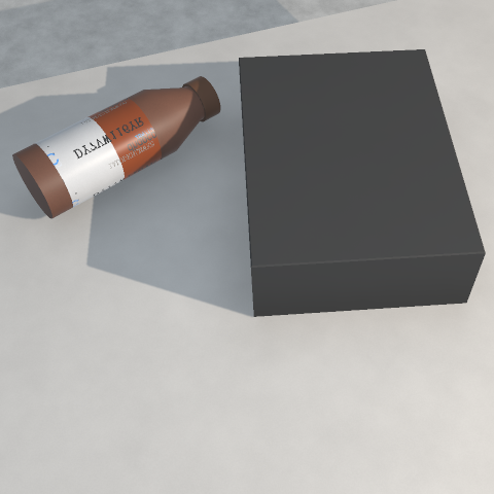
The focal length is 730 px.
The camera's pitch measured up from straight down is 37 degrees.
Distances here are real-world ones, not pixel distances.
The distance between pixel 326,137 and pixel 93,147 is 151 mm.
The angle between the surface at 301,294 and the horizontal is 90 degrees.
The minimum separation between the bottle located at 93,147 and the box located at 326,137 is 15 mm.
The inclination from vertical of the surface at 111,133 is 63 degrees.
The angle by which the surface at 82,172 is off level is 60 degrees.
